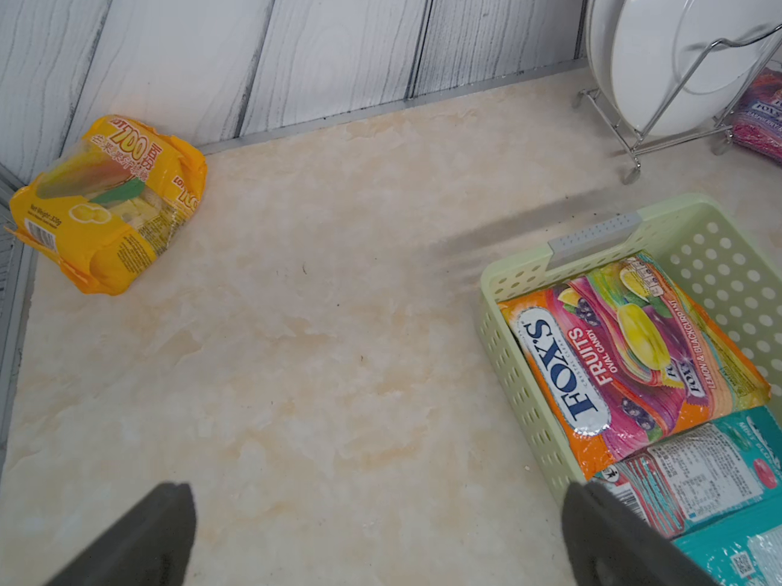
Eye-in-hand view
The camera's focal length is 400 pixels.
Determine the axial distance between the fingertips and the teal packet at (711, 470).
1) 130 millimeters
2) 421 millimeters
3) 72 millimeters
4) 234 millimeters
1)

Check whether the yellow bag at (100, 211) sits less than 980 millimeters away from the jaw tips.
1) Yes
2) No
1)

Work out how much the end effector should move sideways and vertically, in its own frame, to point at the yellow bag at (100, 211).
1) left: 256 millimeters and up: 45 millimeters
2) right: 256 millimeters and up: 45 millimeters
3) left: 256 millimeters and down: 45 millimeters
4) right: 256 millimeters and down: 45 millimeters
3)

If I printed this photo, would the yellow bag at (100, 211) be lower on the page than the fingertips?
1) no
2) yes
1)

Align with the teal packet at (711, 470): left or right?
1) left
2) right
2)

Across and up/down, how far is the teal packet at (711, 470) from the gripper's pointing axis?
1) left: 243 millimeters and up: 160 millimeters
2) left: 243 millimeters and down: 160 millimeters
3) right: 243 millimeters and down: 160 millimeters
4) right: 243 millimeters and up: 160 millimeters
3)

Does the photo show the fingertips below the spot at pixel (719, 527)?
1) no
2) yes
1)

